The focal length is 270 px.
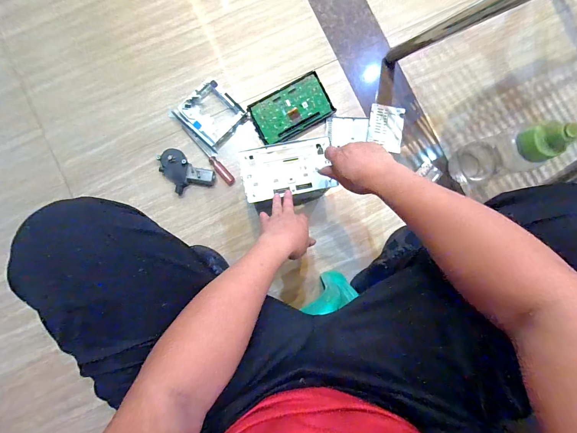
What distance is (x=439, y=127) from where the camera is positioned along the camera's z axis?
763mm

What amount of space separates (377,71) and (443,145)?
0.277 m

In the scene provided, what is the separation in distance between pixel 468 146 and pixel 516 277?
0.596 metres

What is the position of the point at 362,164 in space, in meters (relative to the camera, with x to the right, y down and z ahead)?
(0.110, -0.078, 0.403)

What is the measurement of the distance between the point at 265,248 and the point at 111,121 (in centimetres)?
65.5

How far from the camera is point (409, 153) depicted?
0.750m

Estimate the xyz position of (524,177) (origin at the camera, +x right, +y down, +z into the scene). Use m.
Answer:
(0.659, -0.110, 0.759)

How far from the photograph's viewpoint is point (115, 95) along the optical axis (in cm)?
75.1

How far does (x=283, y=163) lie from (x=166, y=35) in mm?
561

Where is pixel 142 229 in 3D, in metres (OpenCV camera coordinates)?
(-0.192, 0.017, 0.358)

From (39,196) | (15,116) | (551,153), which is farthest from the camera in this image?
(15,116)

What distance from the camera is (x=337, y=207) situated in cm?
73.1

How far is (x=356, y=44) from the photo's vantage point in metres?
0.765

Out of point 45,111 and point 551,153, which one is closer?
point 551,153

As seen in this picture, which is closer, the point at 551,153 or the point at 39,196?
the point at 551,153

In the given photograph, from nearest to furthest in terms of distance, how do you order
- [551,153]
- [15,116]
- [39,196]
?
[551,153] → [39,196] → [15,116]

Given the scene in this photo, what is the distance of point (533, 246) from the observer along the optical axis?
10.32 inches

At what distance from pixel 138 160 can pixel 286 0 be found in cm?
60.8

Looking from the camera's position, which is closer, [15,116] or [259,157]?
[259,157]

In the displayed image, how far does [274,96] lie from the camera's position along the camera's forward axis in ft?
2.330

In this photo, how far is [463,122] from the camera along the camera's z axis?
766 mm

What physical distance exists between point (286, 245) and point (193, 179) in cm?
40.5

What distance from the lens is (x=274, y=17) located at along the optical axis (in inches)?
30.33
